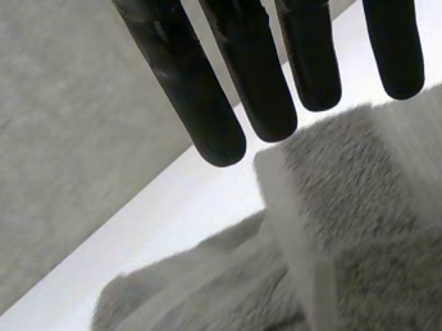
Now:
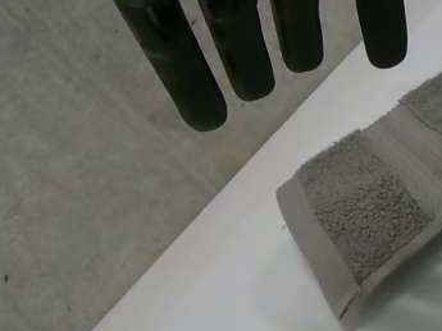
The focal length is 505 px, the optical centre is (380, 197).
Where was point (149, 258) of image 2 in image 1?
[131, 190]
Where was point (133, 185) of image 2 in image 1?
[121, 118]
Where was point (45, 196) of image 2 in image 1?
[33, 118]
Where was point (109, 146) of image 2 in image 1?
[100, 76]
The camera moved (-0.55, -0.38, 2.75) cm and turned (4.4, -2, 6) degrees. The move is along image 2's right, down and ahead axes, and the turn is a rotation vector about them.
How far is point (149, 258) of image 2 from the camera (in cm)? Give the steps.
In image 1: (131, 190)
Lens distortion: small
Corrected for the turn = (131, 190) rotated by (-4.4, 2, -6) degrees = (154, 253)
Shift in x = 154 − 149 = 5 px, too small to triangulate
Depth ≈ 58.6 cm
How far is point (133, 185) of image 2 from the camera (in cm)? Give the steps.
In image 1: (121, 118)
Lens distortion: small
Corrected for the turn = (121, 118) rotated by (-4.4, 2, -6) degrees = (140, 184)
Shift in x = 140 − 133 = 7 px, too small to triangulate
Depth ≈ 57.6 cm
